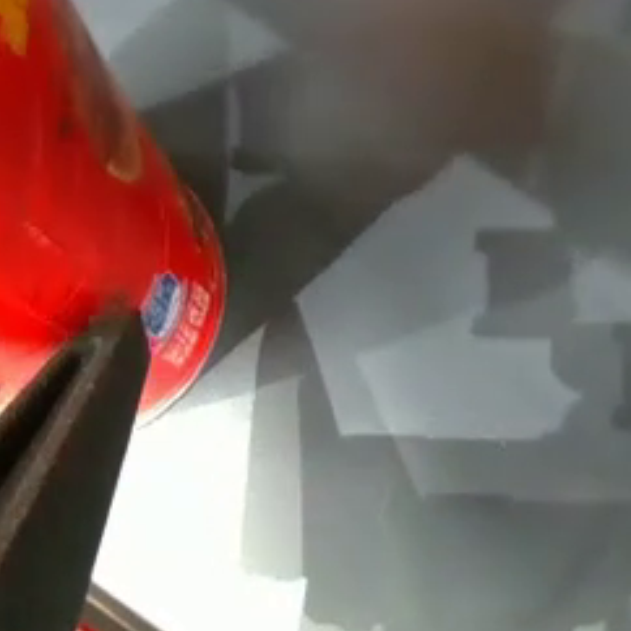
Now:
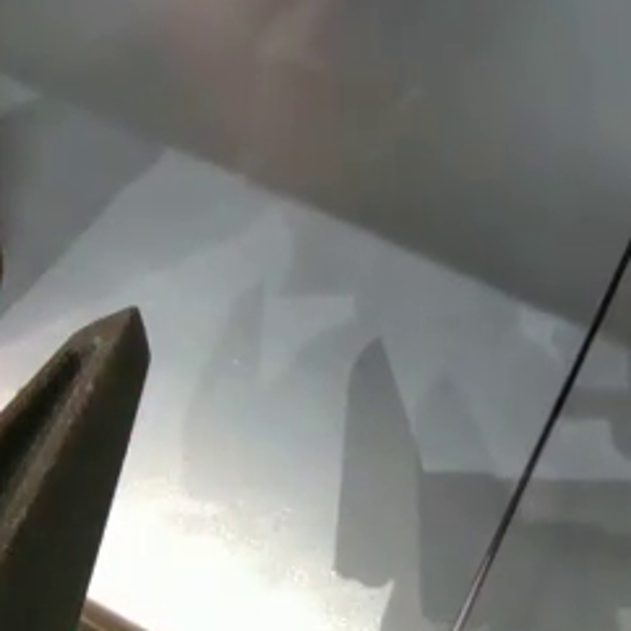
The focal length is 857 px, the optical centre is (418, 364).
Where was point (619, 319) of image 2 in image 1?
out of view
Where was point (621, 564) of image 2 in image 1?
out of view
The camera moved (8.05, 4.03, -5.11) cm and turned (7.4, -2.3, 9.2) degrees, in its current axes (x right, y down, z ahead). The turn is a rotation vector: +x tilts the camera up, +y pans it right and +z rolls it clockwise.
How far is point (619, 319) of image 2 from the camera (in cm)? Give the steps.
Same point in image 1: out of view, so can't triangulate
Depth ~ 25.7 cm
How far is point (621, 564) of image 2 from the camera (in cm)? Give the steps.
Same point in image 1: out of view, so can't triangulate
Depth ~ 23.3 cm
